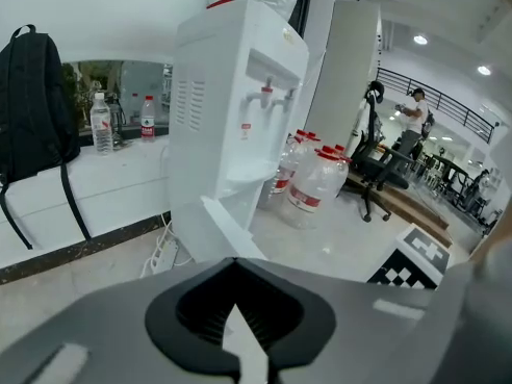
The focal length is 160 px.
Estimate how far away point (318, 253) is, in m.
0.79
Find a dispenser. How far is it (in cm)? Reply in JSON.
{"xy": [240, 95], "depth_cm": 28.5}
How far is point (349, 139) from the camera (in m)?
1.19
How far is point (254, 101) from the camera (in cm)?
36.4
